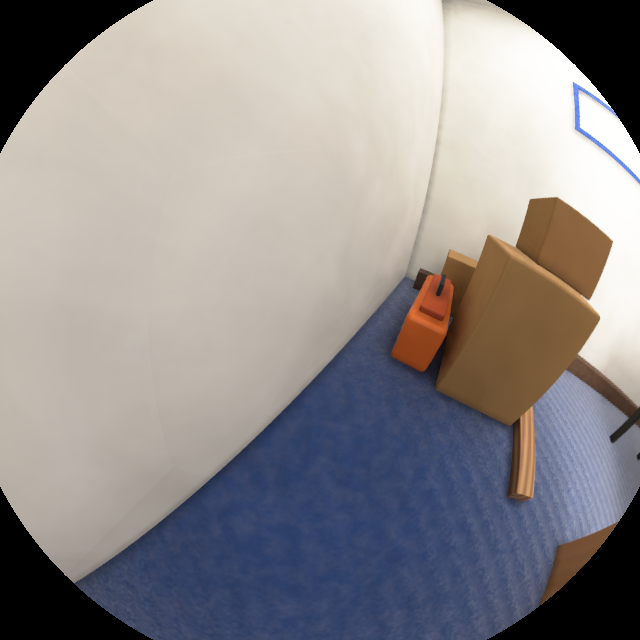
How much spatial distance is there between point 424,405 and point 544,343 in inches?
18.22

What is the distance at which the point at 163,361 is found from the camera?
0.722ft

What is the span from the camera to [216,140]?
154 mm

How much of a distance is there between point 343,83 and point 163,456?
73.1 cm

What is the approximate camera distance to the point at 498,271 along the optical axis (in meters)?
0.458

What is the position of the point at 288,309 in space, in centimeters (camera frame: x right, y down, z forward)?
(-6.1, -2.0, 42.1)

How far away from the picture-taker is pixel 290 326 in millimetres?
454

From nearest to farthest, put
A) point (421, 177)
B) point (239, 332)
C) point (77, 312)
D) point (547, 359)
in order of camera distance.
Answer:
point (77, 312) → point (239, 332) → point (547, 359) → point (421, 177)

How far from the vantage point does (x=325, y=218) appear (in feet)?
1.275

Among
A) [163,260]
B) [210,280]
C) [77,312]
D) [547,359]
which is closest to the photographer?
[77,312]

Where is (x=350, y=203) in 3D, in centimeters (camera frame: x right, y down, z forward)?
(6.9, -26.3, 43.9)

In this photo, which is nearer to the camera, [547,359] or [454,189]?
[547,359]

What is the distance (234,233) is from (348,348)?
2.289ft

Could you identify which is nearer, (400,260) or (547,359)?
(547,359)

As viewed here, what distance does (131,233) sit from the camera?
0.441 feet

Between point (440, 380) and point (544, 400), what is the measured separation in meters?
0.761

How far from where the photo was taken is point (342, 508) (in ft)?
1.291

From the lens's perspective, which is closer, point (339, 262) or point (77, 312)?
point (77, 312)

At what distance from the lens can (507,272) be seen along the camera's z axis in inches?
16.16

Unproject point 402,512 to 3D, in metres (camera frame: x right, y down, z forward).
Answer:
(0.213, 0.498, 0.377)

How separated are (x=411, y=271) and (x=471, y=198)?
701 mm

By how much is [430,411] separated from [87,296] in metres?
0.864

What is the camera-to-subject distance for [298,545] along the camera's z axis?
0.305 meters
